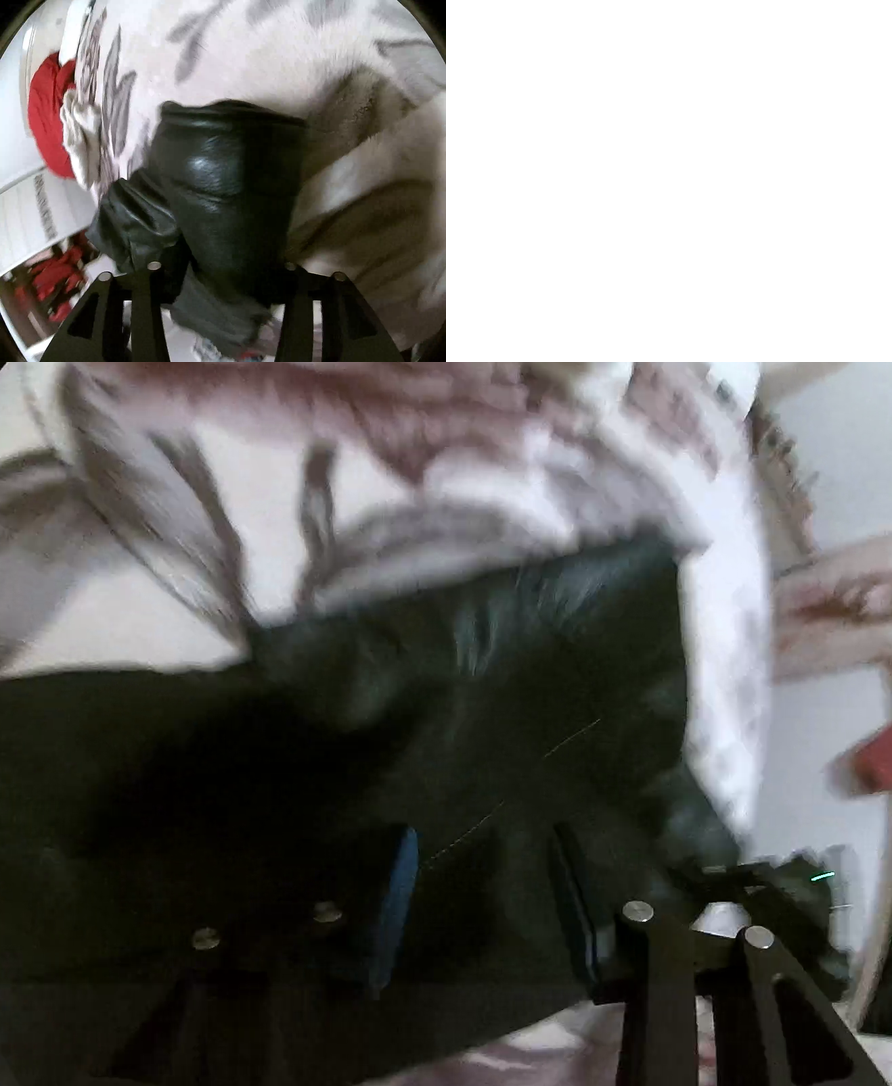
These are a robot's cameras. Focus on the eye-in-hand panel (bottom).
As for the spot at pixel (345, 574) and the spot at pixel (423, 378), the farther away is the spot at pixel (423, 378).
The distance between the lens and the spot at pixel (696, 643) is 33 cm.
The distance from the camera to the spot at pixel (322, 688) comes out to 18 cm.
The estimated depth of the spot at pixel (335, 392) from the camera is 19 cm.
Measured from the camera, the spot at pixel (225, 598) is 16 cm away.
